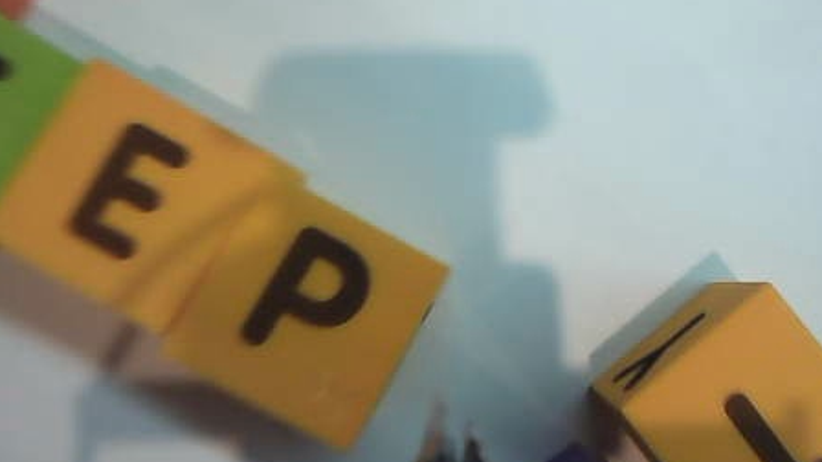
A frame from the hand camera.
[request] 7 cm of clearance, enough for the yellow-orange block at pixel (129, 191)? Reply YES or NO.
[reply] YES
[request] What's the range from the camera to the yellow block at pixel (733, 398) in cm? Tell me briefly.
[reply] Depth: 20.6 cm.
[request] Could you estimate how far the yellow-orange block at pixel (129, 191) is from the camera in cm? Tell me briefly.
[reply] Its depth is about 20.0 cm.
